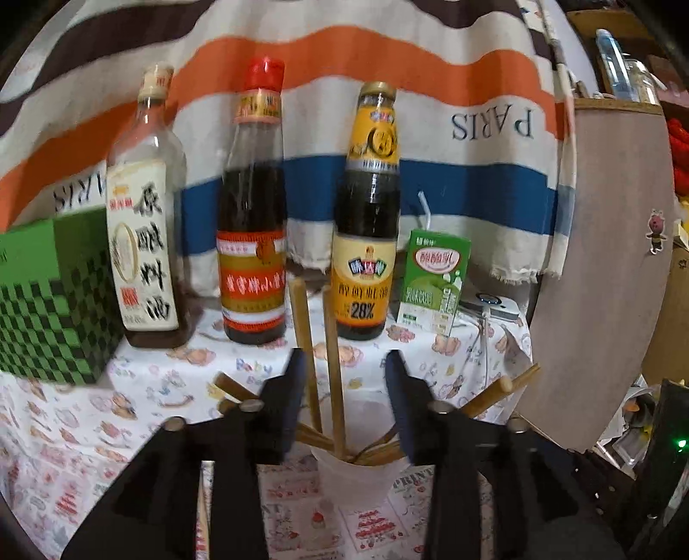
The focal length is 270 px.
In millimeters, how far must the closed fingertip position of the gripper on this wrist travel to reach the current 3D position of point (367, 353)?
117

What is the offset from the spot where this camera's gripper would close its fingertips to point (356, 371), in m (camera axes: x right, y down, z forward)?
(0.013, 0.045, 0.110)

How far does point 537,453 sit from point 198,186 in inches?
10.56

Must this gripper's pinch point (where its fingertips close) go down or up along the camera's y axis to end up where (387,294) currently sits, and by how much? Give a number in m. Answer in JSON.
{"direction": "up", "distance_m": 0.028}

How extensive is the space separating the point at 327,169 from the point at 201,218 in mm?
120

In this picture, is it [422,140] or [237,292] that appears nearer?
[237,292]

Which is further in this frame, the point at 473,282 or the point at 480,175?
the point at 473,282

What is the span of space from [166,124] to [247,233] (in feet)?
0.465

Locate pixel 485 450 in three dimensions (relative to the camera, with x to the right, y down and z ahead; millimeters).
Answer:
(42, 48, 59)

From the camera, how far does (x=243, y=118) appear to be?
0.556 ft

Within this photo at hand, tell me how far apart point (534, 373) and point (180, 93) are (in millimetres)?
352

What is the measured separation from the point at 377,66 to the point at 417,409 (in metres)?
0.280

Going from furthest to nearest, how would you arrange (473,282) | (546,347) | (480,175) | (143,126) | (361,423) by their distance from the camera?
(473,282)
(546,347)
(480,175)
(361,423)
(143,126)

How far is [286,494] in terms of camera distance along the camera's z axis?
0.687 feet

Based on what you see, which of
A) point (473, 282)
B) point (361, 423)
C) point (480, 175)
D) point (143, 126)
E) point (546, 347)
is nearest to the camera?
point (143, 126)

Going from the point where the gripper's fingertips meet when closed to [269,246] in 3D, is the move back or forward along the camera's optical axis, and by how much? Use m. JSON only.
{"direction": "forward", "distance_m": 0.074}

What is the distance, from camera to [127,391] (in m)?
0.164

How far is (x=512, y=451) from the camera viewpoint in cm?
5.2

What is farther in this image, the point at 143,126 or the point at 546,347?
the point at 546,347

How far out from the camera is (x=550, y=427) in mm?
276

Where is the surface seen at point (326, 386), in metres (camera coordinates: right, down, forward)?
(-0.016, 0.092, 0.235)

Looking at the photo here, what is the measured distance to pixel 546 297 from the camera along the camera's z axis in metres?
0.303

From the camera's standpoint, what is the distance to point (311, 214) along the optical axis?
0.241 meters

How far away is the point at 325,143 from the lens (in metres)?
0.212

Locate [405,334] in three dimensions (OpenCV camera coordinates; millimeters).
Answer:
(66, 50, 272)

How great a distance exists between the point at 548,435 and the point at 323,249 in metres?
0.441

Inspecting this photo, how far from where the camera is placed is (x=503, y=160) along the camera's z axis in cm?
20.6
